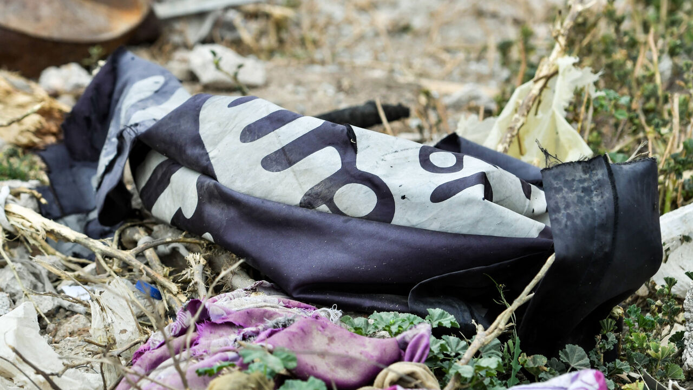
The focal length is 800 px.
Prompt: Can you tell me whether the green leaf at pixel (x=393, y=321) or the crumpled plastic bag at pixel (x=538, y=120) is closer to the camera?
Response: green leaf

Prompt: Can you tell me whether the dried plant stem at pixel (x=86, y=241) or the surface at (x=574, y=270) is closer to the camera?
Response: surface at (x=574, y=270)

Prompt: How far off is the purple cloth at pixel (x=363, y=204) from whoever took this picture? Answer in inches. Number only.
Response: 23.1

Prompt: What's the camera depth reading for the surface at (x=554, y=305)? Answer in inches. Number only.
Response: 21.5

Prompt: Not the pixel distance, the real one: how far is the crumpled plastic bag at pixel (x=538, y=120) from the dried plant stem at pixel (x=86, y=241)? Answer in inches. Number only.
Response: 17.4

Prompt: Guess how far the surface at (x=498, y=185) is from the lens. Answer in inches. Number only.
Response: 23.0

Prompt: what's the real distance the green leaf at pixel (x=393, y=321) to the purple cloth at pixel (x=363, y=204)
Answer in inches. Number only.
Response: 3.6

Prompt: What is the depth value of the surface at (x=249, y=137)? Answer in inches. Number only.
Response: 24.6

